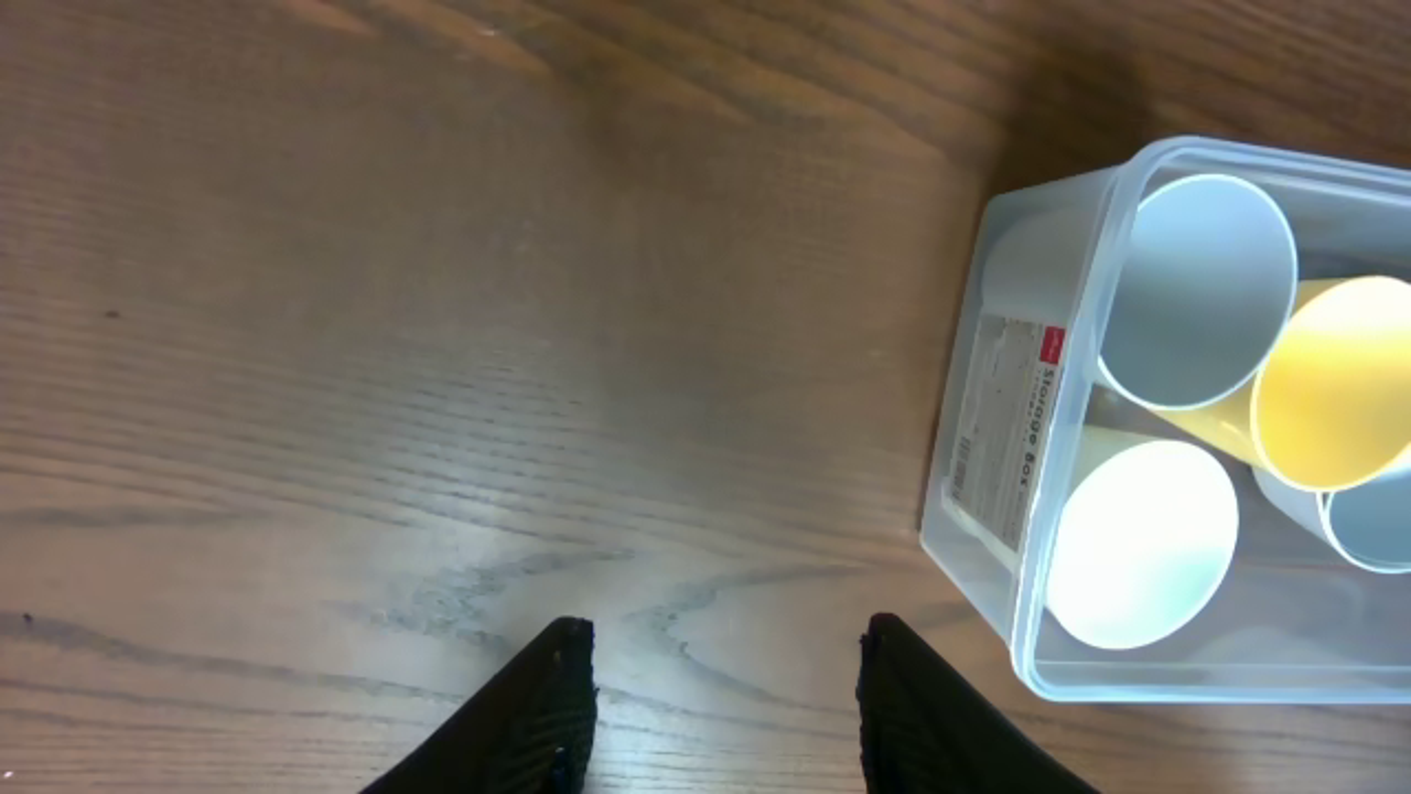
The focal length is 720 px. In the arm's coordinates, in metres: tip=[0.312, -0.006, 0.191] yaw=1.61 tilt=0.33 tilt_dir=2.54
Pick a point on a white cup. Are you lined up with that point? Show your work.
White cup: at (1149, 521)
Where the gripper would land: (608, 387)
Offset right in the image ≈ 0.179 m
Offset up in the image ≈ -0.036 m
Image right, in the arm's axes = (cos(yaw), sin(yaw)) = (cos(1.61), sin(1.61)) = (-0.039, 0.999)
Image up, in the arm's axes = (-sin(yaw), cos(yaw)) = (-0.999, -0.039)
Move = offset right × image right + offset up × image up = 0.179 × (-0.039, 0.999) + (-0.036) × (-0.999, -0.039) = (0.029, 0.180) m
Target = tip + move = (0.312, -0.006) + (0.029, 0.180) = (0.341, 0.174) m
Length of the move = √(0.029² + 0.180²) = 0.182 m
Lined up (within 0.02 m)? 0.182 ≥ 0.02, so no
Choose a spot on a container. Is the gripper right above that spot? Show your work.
Container: at (1295, 638)
Where the gripper would land: (608, 387)
Offset right in the image ≈ 0.371 m
Offset up in the image ≈ -0.149 m
Image right, in the arm's axes = (cos(yaw), sin(yaw)) = (cos(1.61), sin(1.61)) = (-0.039, 0.999)
Image up, in the arm's axes = (-sin(yaw), cos(yaw)) = (-0.999, -0.039)
Move = offset right × image right + offset up × image up = 0.371 × (-0.039, 0.999) + (-0.149) × (-0.999, -0.039) = (0.134, 0.376) m
Target = tip + move = (0.312, -0.006) + (0.134, 0.376) = (0.446, 0.370) m
Length of the move = √(0.134² + 0.376²) = 0.399 m
Lined up (within 0.02 m)? 0.399 ≥ 0.02, so no
